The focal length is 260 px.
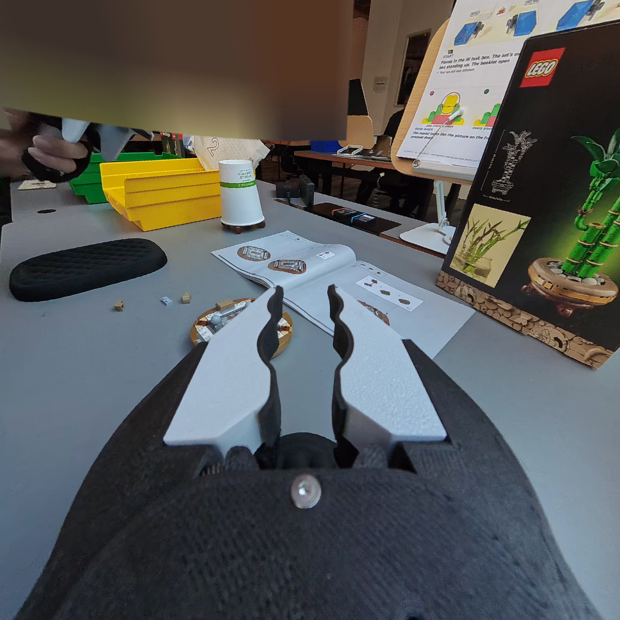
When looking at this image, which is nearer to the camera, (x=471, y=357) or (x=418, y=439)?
(x=418, y=439)

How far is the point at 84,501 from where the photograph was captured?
0.172ft

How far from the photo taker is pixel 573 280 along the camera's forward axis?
0.837 feet

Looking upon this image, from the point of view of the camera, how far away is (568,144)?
0.769 ft

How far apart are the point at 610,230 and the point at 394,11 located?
5735mm

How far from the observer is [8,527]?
15.0 cm

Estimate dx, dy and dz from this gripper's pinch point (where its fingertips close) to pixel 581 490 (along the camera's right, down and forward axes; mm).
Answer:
(183, 134, 20)

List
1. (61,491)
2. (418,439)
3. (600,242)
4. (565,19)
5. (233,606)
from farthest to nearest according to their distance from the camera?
(565,19)
(600,242)
(61,491)
(418,439)
(233,606)

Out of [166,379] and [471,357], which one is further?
[471,357]

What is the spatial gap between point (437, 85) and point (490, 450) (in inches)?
22.62

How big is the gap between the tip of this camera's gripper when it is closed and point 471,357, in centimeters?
21.6

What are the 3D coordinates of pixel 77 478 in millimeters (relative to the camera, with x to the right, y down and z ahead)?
(-153, 111, 172)

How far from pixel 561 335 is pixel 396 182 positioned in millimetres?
1791

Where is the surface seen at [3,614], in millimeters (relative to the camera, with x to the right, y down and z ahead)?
(-146, 146, 124)

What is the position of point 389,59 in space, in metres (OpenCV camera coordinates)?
(1.263, -3.973, 4.127)

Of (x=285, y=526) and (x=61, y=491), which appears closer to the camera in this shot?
(x=285, y=526)

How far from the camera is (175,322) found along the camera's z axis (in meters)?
0.305

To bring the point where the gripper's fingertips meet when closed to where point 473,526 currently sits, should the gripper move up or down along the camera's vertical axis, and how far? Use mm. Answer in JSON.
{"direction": "down", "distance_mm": 51}

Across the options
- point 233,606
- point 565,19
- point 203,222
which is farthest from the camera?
point 203,222

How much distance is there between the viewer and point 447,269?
36.6cm

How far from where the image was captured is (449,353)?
275mm

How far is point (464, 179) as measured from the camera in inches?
16.22

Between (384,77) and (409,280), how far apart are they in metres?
5.531

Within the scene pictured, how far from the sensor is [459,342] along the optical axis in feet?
0.949

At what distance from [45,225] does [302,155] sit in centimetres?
209.2

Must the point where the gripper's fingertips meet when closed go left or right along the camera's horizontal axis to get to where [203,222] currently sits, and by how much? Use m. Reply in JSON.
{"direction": "left", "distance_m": 0.242}

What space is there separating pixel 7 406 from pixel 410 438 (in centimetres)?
31.2
